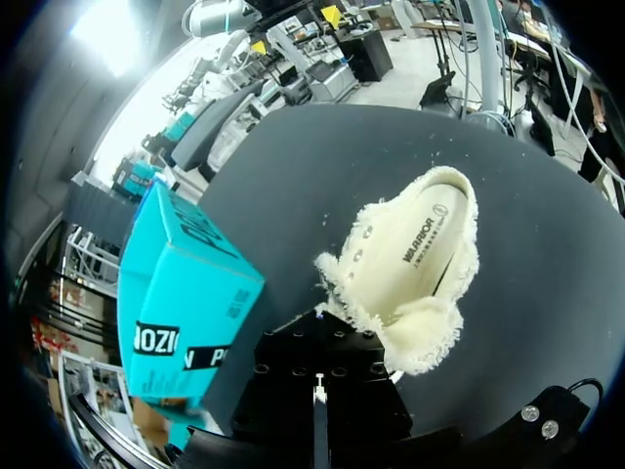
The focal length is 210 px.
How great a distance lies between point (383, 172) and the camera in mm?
269

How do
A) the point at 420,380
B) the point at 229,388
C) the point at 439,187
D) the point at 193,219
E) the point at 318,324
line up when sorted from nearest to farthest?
the point at 318,324 < the point at 420,380 < the point at 439,187 < the point at 229,388 < the point at 193,219

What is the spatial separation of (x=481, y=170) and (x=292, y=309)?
1.022 feet

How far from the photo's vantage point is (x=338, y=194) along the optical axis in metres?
0.292

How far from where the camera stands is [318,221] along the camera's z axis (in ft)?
0.949

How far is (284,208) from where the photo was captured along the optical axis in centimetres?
33.4

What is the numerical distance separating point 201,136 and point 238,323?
1227 millimetres

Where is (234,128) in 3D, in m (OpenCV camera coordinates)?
(-1.199, -1.602, 2.477)

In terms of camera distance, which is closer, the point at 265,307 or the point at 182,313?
the point at 182,313

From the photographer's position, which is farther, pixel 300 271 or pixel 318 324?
pixel 300 271

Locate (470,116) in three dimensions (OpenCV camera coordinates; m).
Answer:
(0.691, -0.563, 0.621)

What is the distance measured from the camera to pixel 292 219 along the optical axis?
315 millimetres

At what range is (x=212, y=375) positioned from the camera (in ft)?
0.878

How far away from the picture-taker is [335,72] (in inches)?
56.91

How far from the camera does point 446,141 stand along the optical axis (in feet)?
0.775

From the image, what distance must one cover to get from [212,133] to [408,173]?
3.640 feet

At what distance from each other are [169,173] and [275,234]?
142.6 centimetres

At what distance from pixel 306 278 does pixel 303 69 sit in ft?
7.152

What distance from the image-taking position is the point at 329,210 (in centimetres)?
28.7

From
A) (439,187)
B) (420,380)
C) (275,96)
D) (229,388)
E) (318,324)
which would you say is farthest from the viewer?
(275,96)

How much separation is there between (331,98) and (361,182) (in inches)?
70.54

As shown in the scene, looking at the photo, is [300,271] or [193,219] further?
[193,219]

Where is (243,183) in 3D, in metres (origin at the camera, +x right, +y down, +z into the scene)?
(-0.170, -0.130, 0.436)
